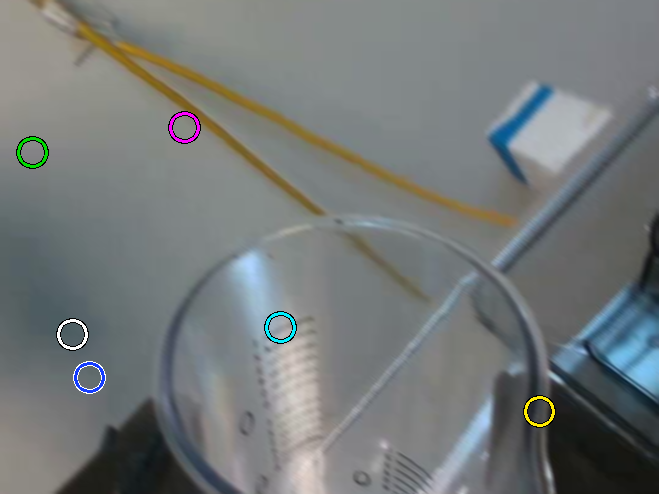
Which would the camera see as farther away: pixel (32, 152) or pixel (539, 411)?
pixel (32, 152)

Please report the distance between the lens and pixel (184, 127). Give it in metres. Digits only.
0.978

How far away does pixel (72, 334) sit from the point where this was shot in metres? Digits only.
1.040

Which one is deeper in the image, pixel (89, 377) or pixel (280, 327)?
pixel (89, 377)

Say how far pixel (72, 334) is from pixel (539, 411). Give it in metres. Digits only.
1.021

